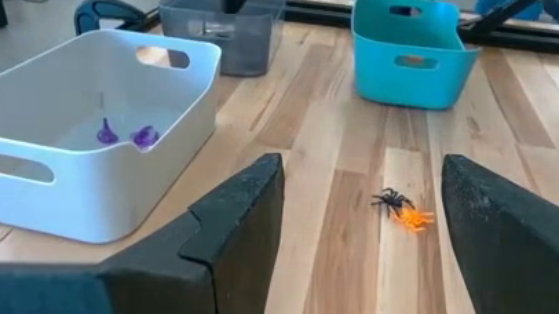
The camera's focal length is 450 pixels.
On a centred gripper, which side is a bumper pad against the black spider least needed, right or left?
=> Left.
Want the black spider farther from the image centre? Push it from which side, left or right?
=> Left.
